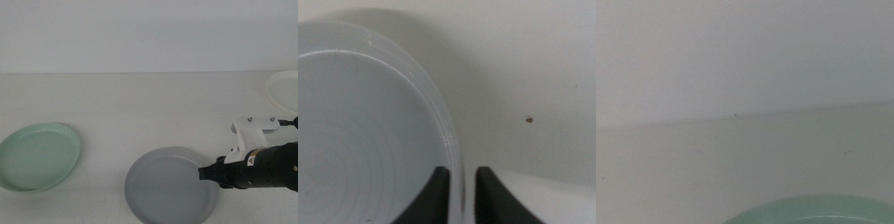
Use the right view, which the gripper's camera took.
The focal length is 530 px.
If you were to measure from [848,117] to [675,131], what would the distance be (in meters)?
0.207

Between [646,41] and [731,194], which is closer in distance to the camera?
[731,194]

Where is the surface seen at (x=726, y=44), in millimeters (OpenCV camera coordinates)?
(-21, -78, 632)

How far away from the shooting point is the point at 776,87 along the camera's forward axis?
64.9 cm

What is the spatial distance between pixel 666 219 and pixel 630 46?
242mm

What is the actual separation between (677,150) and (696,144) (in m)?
0.022

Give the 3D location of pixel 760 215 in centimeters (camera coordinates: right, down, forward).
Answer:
(1.2, 8.3, 42.8)

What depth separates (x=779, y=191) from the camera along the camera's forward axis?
0.490 meters

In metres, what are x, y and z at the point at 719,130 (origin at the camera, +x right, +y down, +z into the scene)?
(-0.030, 0.022, 0.641)

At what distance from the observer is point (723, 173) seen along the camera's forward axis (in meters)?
0.537

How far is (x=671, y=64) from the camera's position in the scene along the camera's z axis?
2.112ft

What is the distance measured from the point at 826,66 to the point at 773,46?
6.7 cm

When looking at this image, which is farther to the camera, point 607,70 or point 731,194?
point 607,70

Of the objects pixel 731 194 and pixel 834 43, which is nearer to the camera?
pixel 731 194

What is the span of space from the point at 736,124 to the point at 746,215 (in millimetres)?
238

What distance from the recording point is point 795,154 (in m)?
0.555

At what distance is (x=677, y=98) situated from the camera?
2.166ft

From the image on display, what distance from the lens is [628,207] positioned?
0.501m

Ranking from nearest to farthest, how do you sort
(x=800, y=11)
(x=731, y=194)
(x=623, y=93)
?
(x=731, y=194) → (x=800, y=11) → (x=623, y=93)

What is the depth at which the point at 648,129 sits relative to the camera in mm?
672

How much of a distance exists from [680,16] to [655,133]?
5.59 inches

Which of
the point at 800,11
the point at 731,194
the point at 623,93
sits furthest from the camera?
the point at 623,93

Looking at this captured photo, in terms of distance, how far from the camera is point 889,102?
2.140 ft
